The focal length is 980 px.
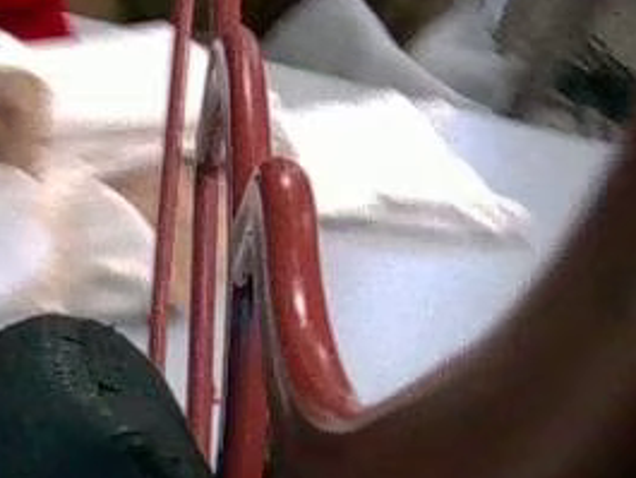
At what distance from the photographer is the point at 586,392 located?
50 millimetres

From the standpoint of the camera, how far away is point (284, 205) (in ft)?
0.266

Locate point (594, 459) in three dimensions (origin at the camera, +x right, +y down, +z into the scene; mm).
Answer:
(13, 11, 50)

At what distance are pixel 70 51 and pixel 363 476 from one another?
0.494 metres

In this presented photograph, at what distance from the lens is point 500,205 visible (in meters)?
0.607

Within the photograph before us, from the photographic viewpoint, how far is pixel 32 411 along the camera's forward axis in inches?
2.86

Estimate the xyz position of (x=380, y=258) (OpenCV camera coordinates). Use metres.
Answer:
(0.030, 0.011, 0.528)

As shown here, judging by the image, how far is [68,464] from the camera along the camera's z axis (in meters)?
0.067

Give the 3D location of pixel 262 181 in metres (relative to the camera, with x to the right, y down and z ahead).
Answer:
(-0.005, -0.005, 0.084)

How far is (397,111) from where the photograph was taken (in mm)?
735

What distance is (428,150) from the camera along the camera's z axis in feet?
2.143

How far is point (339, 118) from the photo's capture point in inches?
26.86

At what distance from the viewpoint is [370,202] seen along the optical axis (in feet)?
1.870

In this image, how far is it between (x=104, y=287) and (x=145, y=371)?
0.331m
